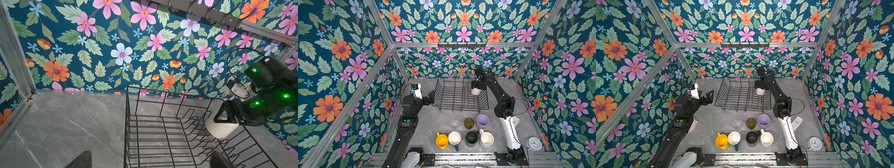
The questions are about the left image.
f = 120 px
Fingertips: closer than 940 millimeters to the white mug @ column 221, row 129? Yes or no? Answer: yes
